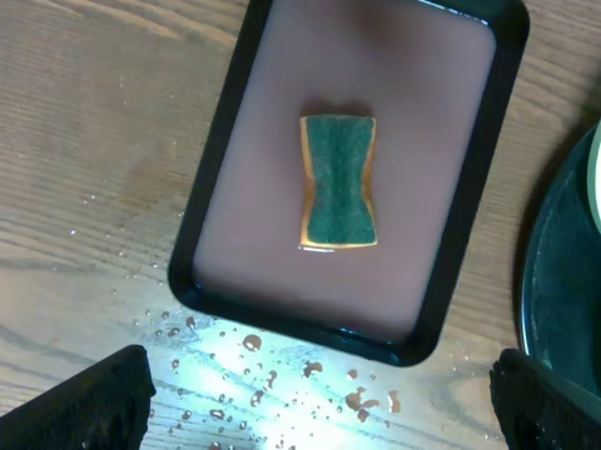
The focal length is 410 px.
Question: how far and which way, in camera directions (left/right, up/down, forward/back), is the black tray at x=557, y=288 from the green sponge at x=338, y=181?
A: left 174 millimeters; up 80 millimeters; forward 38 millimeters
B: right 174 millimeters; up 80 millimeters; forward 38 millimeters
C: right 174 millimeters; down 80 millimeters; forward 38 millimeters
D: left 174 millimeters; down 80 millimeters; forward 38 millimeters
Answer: C

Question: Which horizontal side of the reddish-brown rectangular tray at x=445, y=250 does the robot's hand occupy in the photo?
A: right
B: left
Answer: B

